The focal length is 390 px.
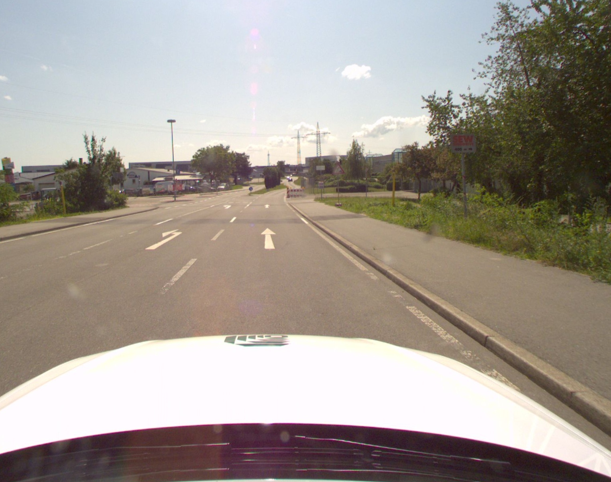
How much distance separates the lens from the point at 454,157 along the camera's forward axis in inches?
664

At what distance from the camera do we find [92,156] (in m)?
24.8

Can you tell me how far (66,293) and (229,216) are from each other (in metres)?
15.6

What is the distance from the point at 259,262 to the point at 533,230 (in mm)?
5695

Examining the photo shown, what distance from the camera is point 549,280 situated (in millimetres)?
6061

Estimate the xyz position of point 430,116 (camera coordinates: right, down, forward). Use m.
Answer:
(4.72, -4.80, 15.42)

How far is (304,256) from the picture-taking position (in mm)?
9030

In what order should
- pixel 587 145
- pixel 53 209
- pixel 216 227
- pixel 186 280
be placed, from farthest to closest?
pixel 53 209, pixel 216 227, pixel 587 145, pixel 186 280

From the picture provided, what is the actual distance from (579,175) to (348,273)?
7.30 metres

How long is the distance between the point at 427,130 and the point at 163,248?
11.2m

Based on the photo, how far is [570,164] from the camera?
11297 millimetres

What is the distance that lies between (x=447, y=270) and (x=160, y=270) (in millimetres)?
5014

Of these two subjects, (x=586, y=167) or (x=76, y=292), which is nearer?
(x=76, y=292)

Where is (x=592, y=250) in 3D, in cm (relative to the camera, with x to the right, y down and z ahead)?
(407, 8, 636)

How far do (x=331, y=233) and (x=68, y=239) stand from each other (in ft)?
27.3

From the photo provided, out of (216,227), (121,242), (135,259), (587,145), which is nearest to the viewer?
(135,259)

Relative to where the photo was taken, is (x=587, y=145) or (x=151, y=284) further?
(x=587, y=145)

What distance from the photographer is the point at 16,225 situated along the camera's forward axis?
50.0 feet

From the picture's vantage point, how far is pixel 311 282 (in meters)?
6.55

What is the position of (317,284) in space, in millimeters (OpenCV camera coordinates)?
(139, 647, 6323)

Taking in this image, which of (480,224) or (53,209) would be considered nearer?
(480,224)

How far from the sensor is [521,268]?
6946mm

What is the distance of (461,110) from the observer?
1580 centimetres
